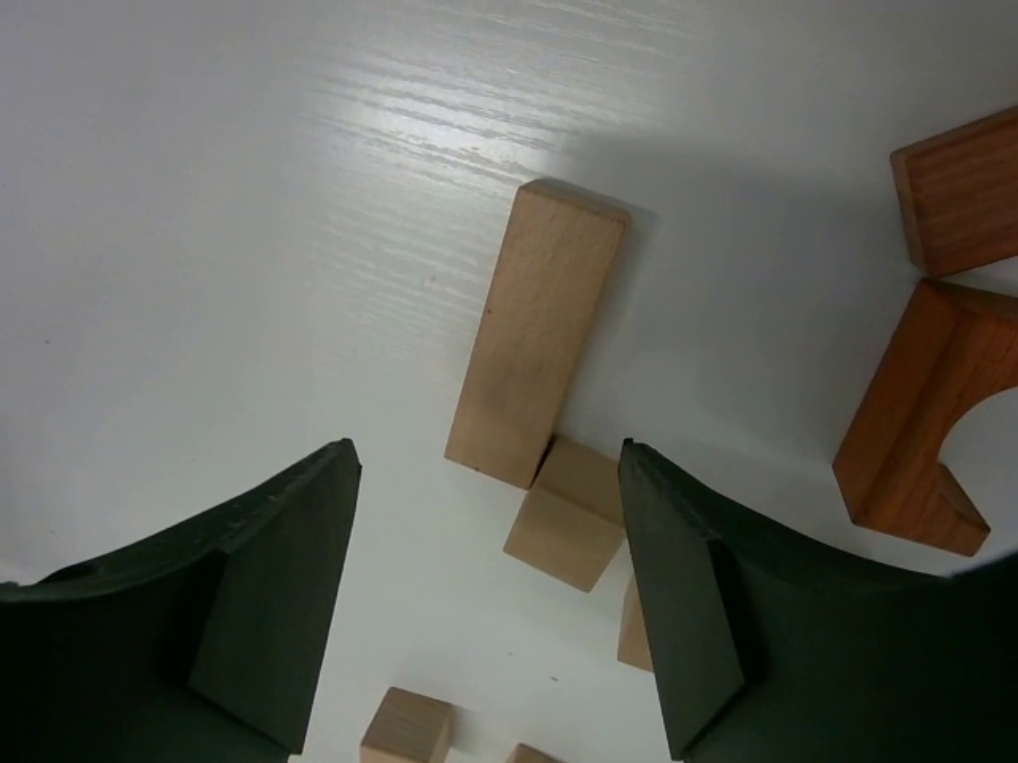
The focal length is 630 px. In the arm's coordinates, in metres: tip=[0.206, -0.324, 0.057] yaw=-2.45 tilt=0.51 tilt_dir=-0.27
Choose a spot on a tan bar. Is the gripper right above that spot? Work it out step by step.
Tan bar: at (538, 336)
Where the gripper would land: (530, 390)
Offset right in the picture ≈ 0.002 m
Offset up in the picture ≈ 0.017 m
Picture right, in the arm's axes = (cos(yaw), sin(yaw)) = (cos(-2.45), sin(-2.45)) = (-0.770, -0.638)
Picture up, in the arm's axes = (-sin(yaw), cos(yaw)) = (0.638, -0.770)
Move = offset right * picture right + offset up * picture up = 0.002 * (-0.770, -0.638) + 0.017 * (0.638, -0.770) = (0.009, -0.014) m
New position = tip + move = (0.206, -0.324) + (0.009, -0.014) = (0.215, -0.338) m
Length of the move = sqrt(0.009^2 + (-0.014)^2) = 0.017 m
Lined up (within 0.02 m)? 0.017 < 0.02, so yes
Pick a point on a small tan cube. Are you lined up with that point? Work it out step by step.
Small tan cube: at (567, 511)
Where the gripper would land: (530, 390)
Offset right in the picture ≈ 0.015 m
Offset up in the picture ≈ -0.031 m
Picture right, in the arm's axes = (cos(yaw), sin(yaw)) = (cos(-2.45), sin(-2.45)) = (-0.770, -0.638)
Picture up, in the arm's axes = (-sin(yaw), cos(yaw)) = (0.638, -0.770)
Move = offset right * picture right + offset up * picture up = 0.015 * (-0.770, -0.638) + (-0.031) * (0.638, -0.770) = (-0.031, 0.014) m
New position = tip + move = (0.206, -0.324) + (-0.031, 0.014) = (0.175, -0.310) m
Length of the move = sqrt((-0.031)^2 + 0.014^2) = 0.034 m
Lined up (within 0.02 m)? 0.034 >= 0.02, so no
